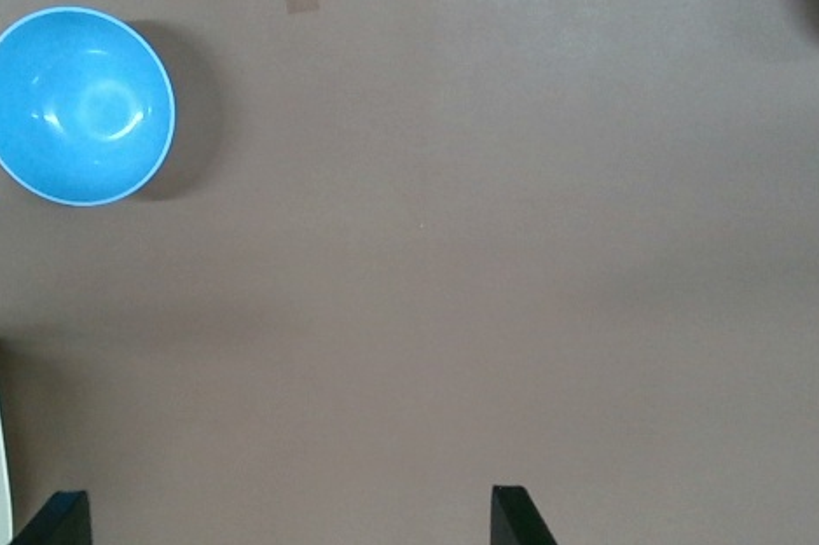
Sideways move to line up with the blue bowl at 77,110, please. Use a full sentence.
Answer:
To line the gripper up with the blue bowl at 77,110, it needs to move 0.184 m left.
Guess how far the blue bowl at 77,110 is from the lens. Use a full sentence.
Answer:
The range from the camera to the blue bowl at 77,110 is 0.505 m.
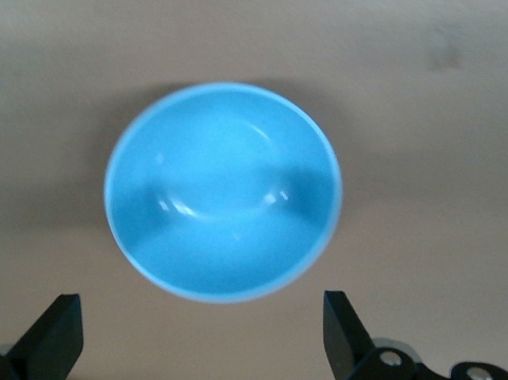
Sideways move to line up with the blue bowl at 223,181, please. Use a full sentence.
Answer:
To line the gripper up with the blue bowl at 223,181, it needs to move 0.005 m right.
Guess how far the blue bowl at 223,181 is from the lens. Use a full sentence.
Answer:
The range from the camera to the blue bowl at 223,181 is 0.278 m.
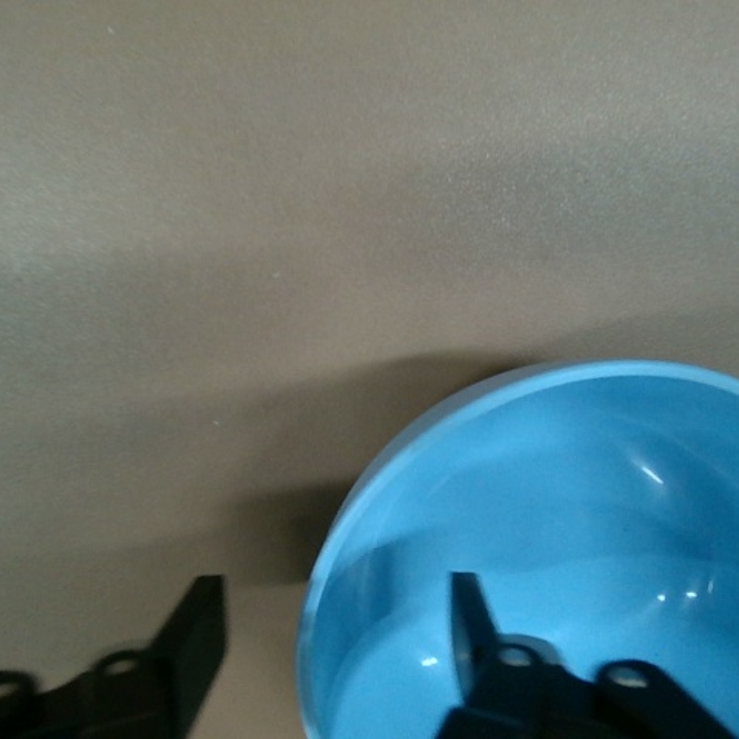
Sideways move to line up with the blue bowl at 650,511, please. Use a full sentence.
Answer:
To line the gripper up with the blue bowl at 650,511, it needs to move 0.090 m right.
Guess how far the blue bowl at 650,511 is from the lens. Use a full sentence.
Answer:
The range from the camera to the blue bowl at 650,511 is 0.171 m.
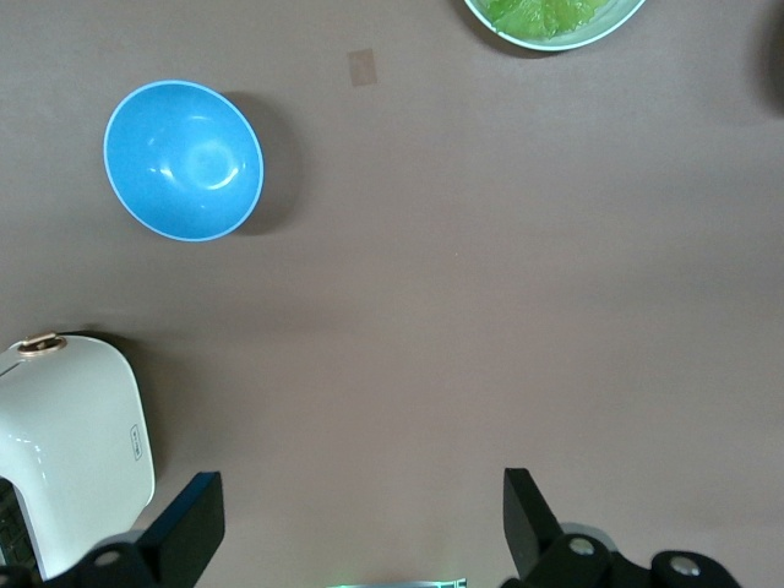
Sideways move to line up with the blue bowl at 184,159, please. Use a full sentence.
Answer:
To line the gripper up with the blue bowl at 184,159, it needs to move 0.190 m left.
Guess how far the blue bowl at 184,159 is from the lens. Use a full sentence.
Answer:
The range from the camera to the blue bowl at 184,159 is 0.446 m.
